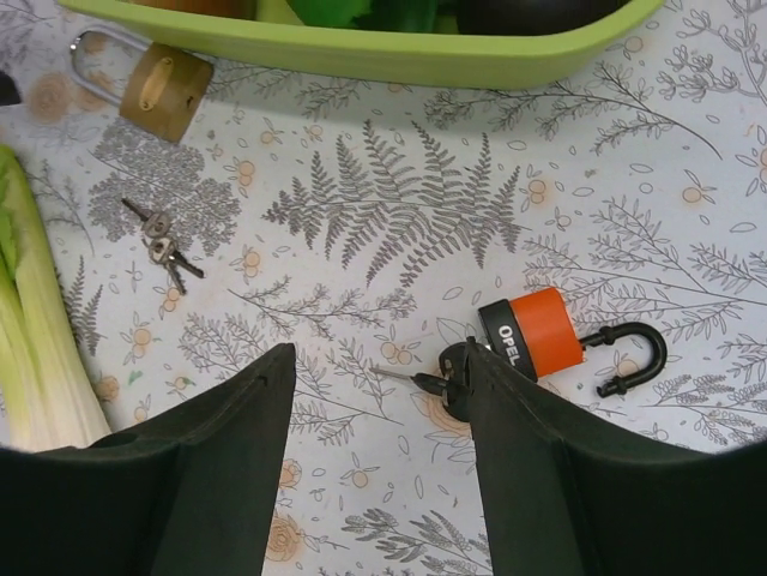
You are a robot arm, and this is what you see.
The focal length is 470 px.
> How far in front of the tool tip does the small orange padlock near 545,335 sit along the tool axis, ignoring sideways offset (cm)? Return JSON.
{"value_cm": 5.4}
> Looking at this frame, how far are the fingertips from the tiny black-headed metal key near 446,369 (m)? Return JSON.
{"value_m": 0.111}
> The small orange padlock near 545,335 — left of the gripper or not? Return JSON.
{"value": false}
